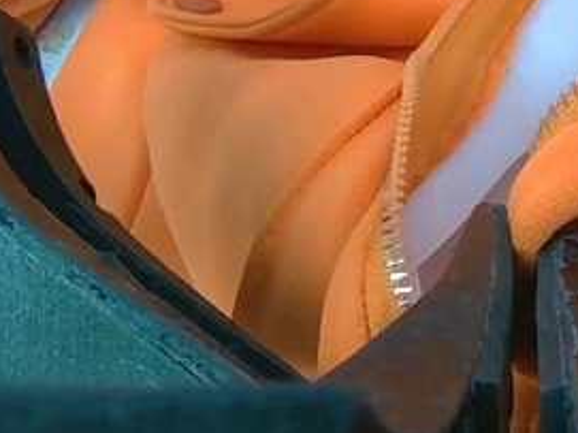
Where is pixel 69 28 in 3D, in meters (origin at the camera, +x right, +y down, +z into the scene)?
(-0.100, -0.089, 0.466)

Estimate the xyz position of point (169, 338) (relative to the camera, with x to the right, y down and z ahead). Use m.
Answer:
(-0.016, 0.017, 0.145)

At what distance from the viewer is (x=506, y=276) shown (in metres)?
0.110

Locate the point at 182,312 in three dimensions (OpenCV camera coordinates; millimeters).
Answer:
(-16, 15, 164)

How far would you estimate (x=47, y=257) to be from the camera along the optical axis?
14.6 centimetres

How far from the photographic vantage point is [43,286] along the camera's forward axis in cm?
14.6

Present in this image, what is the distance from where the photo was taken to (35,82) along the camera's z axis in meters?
0.203

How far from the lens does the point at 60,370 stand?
0.144m

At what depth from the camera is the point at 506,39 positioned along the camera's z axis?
25.8cm

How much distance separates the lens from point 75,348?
144 millimetres

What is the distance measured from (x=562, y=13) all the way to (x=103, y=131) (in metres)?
0.220

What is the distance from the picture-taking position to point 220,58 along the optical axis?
0.336 metres

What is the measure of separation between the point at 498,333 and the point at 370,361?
0.048ft

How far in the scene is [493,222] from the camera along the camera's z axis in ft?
0.424
